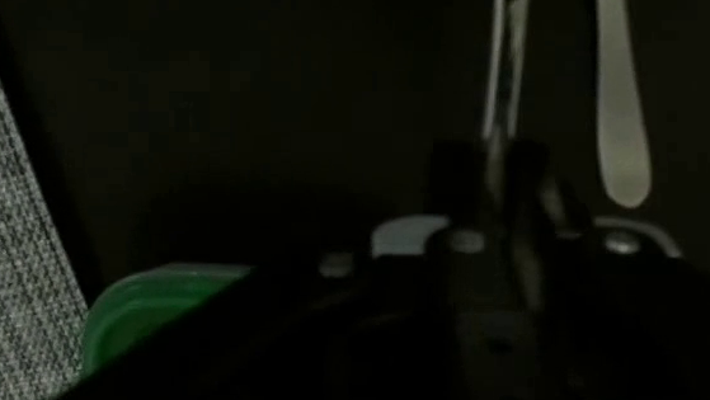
### What's the camera depth reading for the point at [673, 51], in m?
around 0.25 m

### Give the 3D distance separating the point at [700, 29] and the point at [673, 51]. Answer in m.
around 0.01 m

### how about the point at [269, 84], is it farther than 0.59 m from the camera
(yes/no)
no

### How far does the camera sit from the point at [652, 34], in m?
around 0.25 m

### i need the depth for the point at [438, 9]
Answer in m.
around 0.25 m

